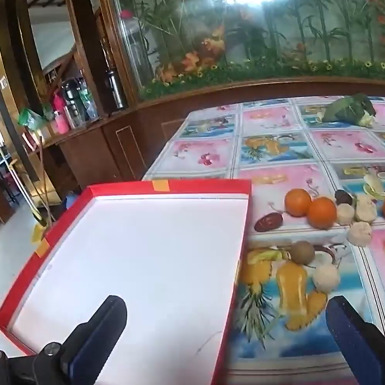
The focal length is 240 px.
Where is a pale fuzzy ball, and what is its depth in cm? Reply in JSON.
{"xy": [326, 276], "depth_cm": 18.5}
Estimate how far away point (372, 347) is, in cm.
6.6
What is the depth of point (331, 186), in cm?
30.2
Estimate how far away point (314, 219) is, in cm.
23.9
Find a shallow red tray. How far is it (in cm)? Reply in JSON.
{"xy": [167, 188], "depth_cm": 31.8}
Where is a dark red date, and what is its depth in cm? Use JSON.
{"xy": [268, 222], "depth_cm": 25.5}
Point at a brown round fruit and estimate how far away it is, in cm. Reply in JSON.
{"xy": [302, 252], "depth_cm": 21.5}
